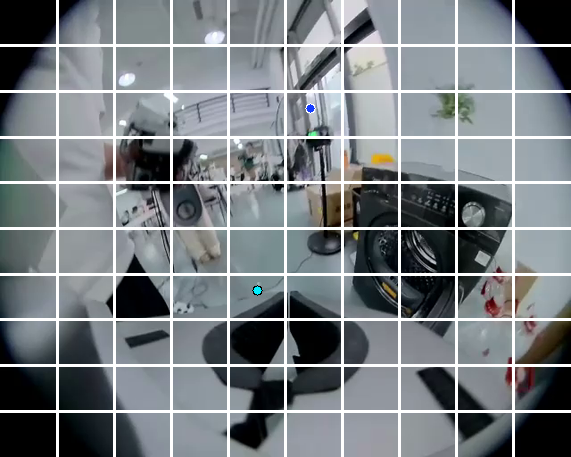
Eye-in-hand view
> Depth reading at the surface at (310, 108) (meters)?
2.55 m
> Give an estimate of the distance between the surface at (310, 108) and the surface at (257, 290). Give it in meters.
3.74 m
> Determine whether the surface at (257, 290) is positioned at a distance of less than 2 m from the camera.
yes
